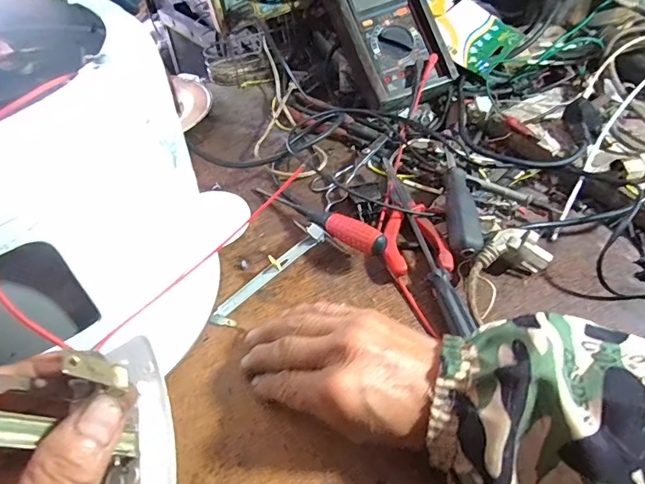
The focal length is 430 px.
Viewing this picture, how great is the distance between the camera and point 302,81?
1.925 ft

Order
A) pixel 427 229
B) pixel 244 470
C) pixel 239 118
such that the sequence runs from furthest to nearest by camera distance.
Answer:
pixel 239 118, pixel 427 229, pixel 244 470

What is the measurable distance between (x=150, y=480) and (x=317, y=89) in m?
0.504

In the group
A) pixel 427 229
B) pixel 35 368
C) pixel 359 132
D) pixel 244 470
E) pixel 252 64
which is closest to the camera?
pixel 35 368

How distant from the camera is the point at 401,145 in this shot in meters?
0.464

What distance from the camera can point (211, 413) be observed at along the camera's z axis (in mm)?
298

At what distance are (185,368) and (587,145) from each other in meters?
0.433

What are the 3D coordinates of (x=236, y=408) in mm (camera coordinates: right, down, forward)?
(-61, 117, 300)

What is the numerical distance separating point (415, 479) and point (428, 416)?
0.059 m

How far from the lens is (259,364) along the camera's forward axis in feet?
0.971

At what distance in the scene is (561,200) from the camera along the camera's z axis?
43.0cm

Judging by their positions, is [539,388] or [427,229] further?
[427,229]

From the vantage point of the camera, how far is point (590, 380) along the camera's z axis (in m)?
0.233

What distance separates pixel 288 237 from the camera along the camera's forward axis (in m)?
0.405

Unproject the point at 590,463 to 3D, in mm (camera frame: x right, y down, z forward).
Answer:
(133, 110, 217)

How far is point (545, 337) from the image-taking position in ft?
0.800

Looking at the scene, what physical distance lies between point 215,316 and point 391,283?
5.98 inches

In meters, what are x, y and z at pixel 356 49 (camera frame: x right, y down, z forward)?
(0.040, -0.228, 0.508)

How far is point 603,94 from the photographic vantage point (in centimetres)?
49.2

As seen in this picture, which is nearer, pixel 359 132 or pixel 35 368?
pixel 35 368

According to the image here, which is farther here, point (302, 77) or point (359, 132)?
point (302, 77)

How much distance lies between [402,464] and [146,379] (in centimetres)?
17.1

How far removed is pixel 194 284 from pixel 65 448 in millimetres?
220
